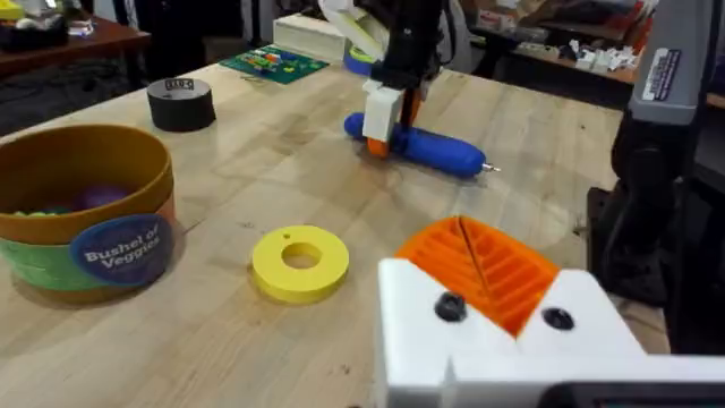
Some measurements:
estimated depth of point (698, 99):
35.1 centimeters.
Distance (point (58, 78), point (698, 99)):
409.9 centimeters.
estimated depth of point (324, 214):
46.4 centimeters.
